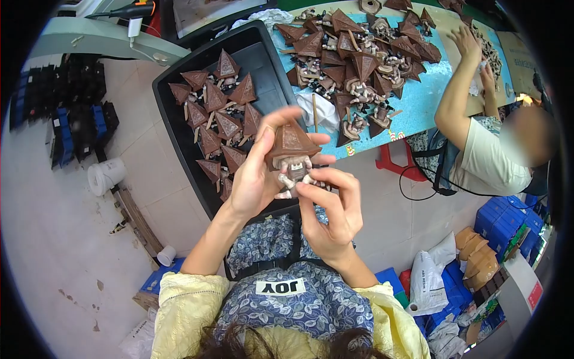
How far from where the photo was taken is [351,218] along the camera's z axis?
18.7cm

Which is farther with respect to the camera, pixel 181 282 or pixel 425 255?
pixel 425 255

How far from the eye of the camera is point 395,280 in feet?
4.302

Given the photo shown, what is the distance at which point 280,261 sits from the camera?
0.374 m

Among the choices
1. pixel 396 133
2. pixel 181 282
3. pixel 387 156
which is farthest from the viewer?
pixel 387 156

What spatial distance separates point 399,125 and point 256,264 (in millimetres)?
522

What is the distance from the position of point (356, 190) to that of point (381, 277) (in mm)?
1684

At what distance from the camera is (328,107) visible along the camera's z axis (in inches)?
14.74

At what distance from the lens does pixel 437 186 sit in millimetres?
576

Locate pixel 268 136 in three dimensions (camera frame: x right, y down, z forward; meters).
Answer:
(-0.012, -0.051, 0.190)

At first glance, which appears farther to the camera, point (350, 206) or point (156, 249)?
point (156, 249)

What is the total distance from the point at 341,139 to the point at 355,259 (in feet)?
0.956

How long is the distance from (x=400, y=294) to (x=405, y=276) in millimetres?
358

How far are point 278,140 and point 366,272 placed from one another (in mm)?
269

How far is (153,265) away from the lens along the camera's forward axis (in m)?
1.444

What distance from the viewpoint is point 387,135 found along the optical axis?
1.441 feet

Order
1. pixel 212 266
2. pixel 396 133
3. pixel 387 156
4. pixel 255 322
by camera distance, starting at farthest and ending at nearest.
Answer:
pixel 387 156
pixel 396 133
pixel 212 266
pixel 255 322

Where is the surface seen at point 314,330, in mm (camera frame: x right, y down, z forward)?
(37, 156, 149)

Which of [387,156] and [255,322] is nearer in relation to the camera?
[255,322]

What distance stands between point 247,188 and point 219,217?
6.8cm

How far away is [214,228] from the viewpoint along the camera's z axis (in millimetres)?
236

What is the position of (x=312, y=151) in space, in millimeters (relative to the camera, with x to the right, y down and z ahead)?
(35, -36, 198)

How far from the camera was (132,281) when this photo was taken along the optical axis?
108.2 cm
